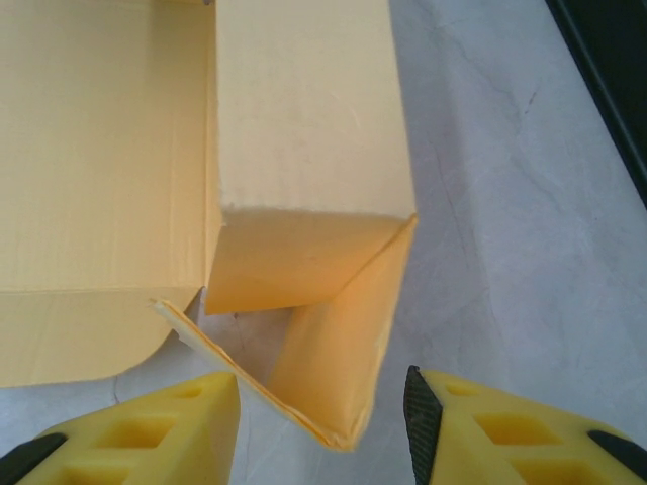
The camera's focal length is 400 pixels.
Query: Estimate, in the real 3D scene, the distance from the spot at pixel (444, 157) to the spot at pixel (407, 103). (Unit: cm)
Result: I get 3.4 centimeters.
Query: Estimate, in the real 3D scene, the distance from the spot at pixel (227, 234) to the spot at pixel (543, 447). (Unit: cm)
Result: I get 6.4 centimeters.
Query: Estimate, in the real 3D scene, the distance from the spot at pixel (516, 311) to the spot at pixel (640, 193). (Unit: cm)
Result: I get 11.0 centimeters.
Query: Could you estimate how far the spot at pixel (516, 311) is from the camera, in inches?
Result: 7.4 inches from the camera.
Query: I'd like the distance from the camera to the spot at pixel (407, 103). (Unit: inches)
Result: Roughly 8.1 inches.
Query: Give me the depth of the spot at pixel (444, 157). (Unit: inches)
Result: 8.0 inches, roughly.
